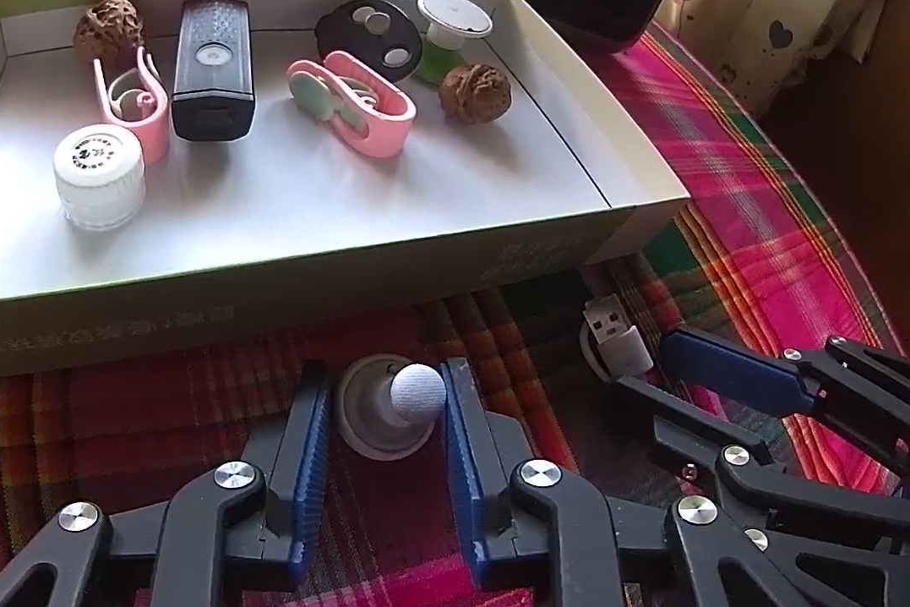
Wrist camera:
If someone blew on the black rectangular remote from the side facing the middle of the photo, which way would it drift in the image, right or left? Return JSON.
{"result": "left"}

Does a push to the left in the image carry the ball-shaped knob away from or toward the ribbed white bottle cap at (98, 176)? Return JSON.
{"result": "toward"}

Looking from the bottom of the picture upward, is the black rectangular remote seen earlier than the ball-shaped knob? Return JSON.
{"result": "no"}

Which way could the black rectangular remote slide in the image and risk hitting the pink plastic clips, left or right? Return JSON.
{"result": "right"}

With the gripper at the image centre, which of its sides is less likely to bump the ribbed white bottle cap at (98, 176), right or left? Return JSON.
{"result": "right"}

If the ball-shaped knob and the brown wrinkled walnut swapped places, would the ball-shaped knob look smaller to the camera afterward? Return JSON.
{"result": "yes"}

